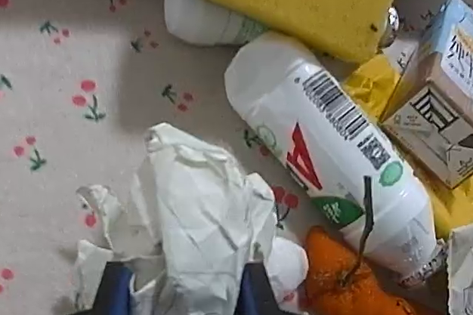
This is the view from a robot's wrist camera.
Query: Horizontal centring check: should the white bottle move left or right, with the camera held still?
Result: left
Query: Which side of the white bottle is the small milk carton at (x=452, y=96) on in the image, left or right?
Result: right
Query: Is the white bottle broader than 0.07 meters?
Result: nope
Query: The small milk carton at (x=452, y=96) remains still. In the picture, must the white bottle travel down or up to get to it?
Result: up
